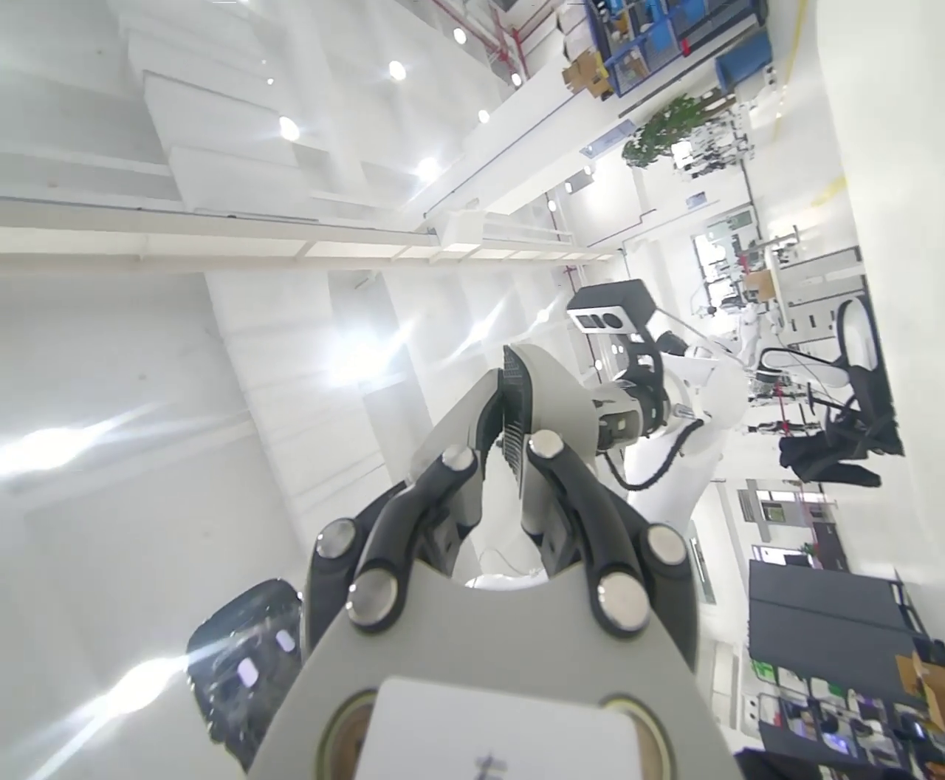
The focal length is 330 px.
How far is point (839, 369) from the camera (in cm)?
209.6
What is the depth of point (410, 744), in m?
0.045
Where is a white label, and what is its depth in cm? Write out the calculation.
Location: (428, 730)
Edges: (369, 729), (634, 729)
Apparent size = 634 - 369 = 265 px
Real size: about 3.7 cm
Depth = focal length * real size / apparent size = 330 * 3.7 / 265 = 4.6 cm
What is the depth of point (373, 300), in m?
4.782
